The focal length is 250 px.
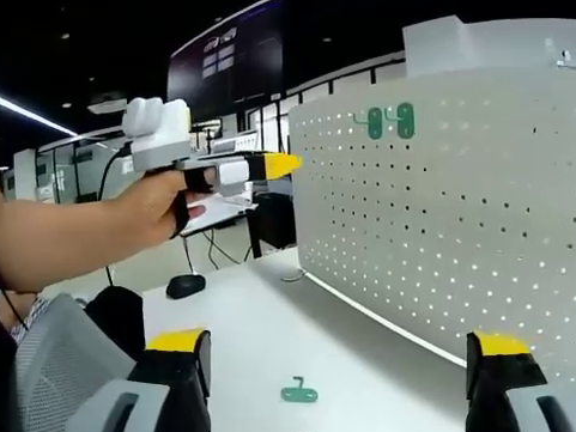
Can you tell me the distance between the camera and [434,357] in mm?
273

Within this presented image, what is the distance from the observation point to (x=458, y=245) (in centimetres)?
23.8

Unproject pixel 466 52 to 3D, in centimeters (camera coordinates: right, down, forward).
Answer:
(177.5, -177.3, 174.6)

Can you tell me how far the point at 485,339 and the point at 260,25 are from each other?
80.0 centimetres

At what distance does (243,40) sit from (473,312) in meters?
0.83

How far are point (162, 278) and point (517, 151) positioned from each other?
276.4cm

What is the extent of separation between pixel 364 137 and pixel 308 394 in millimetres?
349

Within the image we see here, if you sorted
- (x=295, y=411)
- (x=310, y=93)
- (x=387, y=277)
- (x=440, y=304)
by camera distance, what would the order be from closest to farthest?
1. (x=295, y=411)
2. (x=440, y=304)
3. (x=387, y=277)
4. (x=310, y=93)

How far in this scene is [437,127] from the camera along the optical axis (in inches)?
9.16

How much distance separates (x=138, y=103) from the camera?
0.20 m

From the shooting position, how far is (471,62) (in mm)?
1766

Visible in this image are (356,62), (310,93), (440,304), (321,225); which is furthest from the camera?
(310,93)

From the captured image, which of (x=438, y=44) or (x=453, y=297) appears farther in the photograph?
(x=438, y=44)

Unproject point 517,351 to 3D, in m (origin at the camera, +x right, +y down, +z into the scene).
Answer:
(0.085, 0.054, 0.056)

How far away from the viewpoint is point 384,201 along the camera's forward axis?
1.074ft

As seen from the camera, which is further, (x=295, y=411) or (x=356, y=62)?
(x=356, y=62)

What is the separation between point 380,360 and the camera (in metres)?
0.30

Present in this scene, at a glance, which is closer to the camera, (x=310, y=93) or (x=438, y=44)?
(x=438, y=44)

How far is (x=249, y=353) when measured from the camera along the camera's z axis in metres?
0.34

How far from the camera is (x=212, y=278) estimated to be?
0.60m

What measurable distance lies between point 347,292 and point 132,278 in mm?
2710

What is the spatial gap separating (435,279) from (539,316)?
0.15 m

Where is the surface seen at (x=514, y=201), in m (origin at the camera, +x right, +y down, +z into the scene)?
(0.213, -0.014, 0.170)
